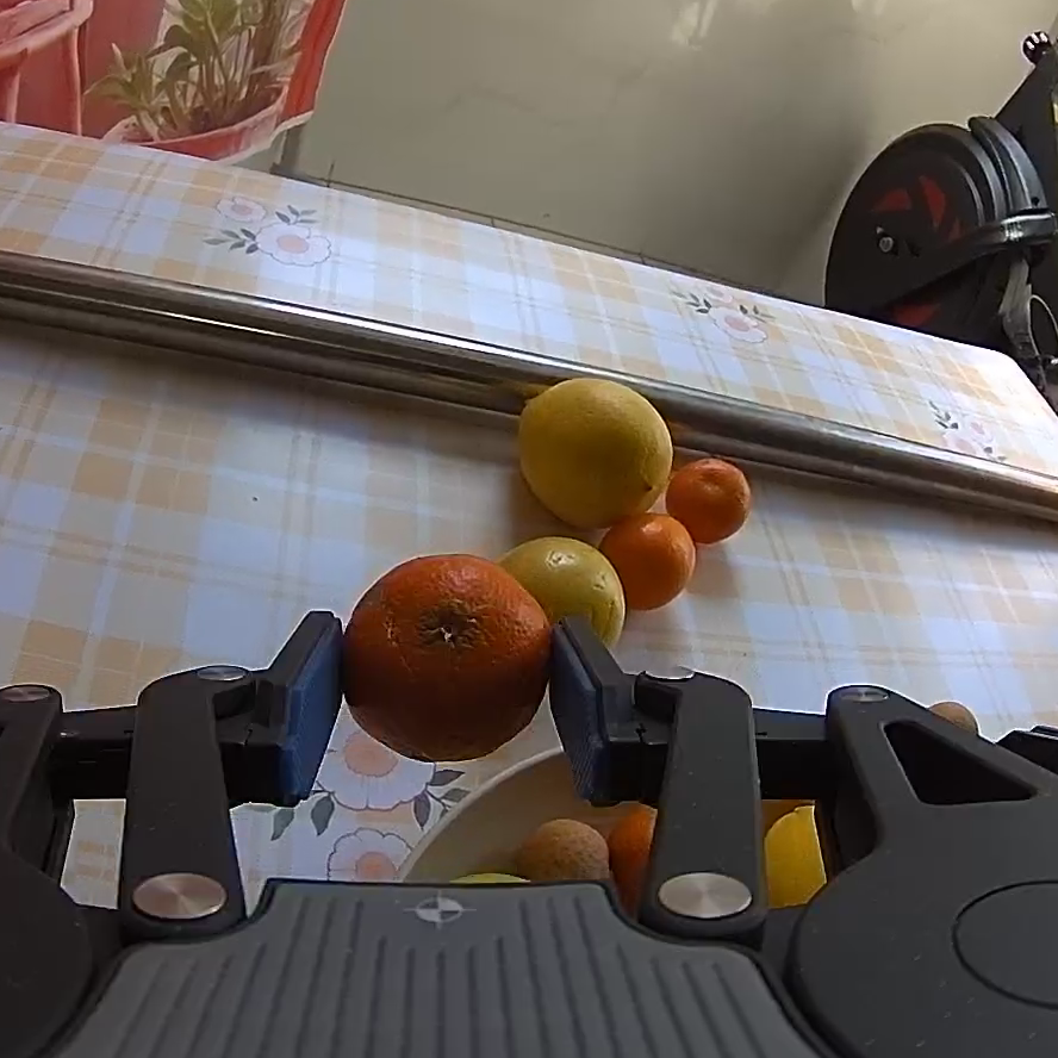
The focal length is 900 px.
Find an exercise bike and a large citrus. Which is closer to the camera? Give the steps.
Exercise bike: at (957, 222), depth ~ 115.9 cm
Large citrus: at (447, 647), depth ~ 12.7 cm
Depths: 12.7 < 115.9
Answer: large citrus
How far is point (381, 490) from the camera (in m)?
0.335
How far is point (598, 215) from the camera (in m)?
1.564
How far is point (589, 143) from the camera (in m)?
1.468
